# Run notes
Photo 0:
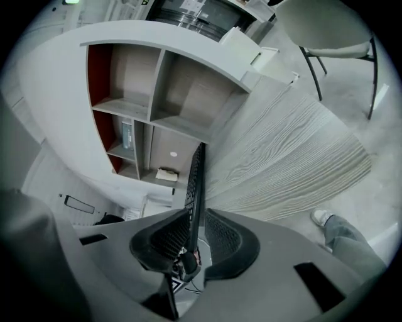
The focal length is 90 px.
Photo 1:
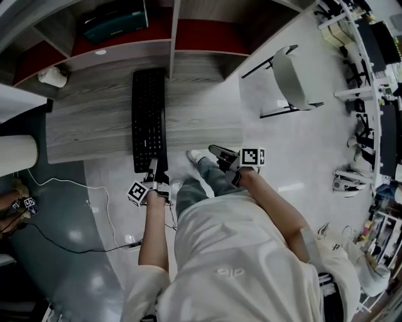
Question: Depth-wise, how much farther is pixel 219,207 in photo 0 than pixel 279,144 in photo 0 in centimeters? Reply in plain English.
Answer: Something like 10.4 centimetres.

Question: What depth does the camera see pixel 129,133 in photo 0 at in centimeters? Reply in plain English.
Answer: Approximately 39.9 centimetres.

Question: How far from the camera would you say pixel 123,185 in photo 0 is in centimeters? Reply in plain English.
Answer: 120.3 centimetres from the camera.

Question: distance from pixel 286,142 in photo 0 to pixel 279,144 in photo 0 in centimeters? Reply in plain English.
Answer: Best guess: 1.5 centimetres.

